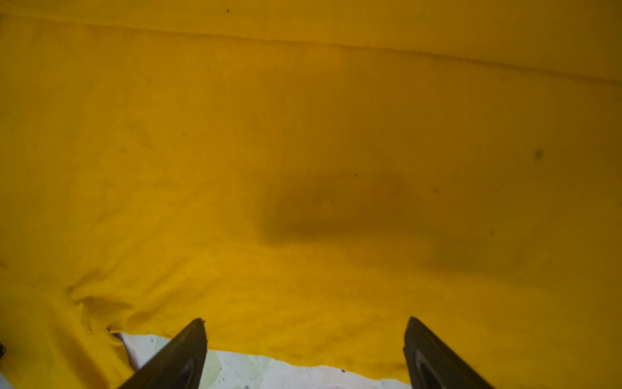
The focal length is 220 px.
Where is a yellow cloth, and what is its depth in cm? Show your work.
Pixel: (303, 193)
Edge pixels: (310, 43), (310, 364)
Apparent size = 364 - 43 = 321 px
Actual size ≈ 18.3 cm
Depth = focal length · actual size / apparent size = 220 · 18.3 / 321 = 12.5 cm
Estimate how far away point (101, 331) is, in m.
0.172
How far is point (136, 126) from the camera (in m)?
0.130
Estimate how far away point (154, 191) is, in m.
0.138
